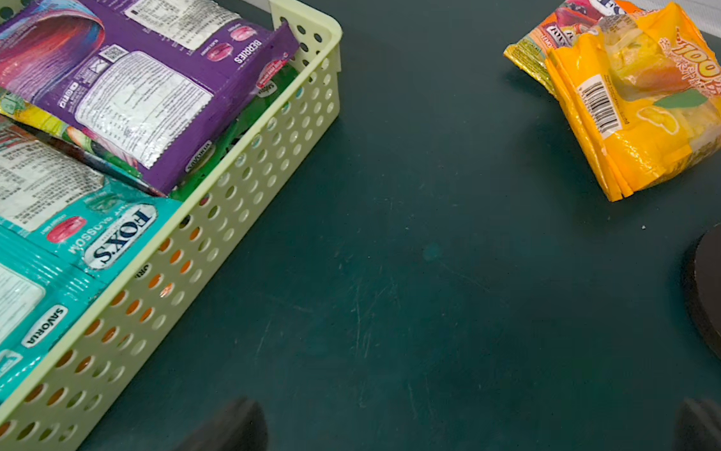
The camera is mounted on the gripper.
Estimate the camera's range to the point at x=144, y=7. around 351 mm
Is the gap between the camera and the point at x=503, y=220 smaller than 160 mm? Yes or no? no
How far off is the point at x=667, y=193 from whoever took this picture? around 343 mm
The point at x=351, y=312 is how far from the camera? around 318 mm
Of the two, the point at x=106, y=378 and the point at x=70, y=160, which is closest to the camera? the point at x=106, y=378
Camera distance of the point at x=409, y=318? around 313 mm
